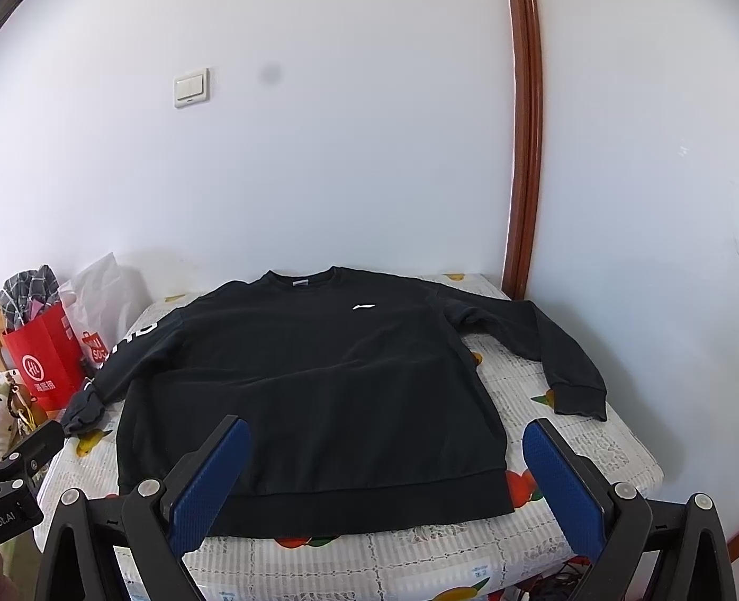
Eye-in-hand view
Where along the depth axis is the fruit-print tabletop at pixel 580,442, counting from the camera in centimetres? Answer in a sentence.
=> The range from the camera to the fruit-print tabletop at pixel 580,442 is 33.4 cm.
If I'm looking through this camera, how far away is the black sweatshirt at pixel 305,389 in centimetres? Answer in a sentence.
=> From the viewpoint of this photo, the black sweatshirt at pixel 305,389 is 43.2 cm away.
Say whether the surface at 479,148 sits closer to the lens than the surface at 164,377 does. (yes/no)
=> no
Which object has the greater depth, the surface at 365,298 or the surface at 271,575? Answer in a sentence.
=> For the surface at 365,298 versus the surface at 271,575, the deeper object is the surface at 365,298.
Am I right that the surface at 622,98 is closer to the camera than the surface at 160,135, or not? (yes/no)
=> yes
From this vantage point, how far off is the surface at 325,569 in centimetres? Answer in a sentence.
=> Along the camera's viewing axis, the surface at 325,569 is 22.5 cm out.
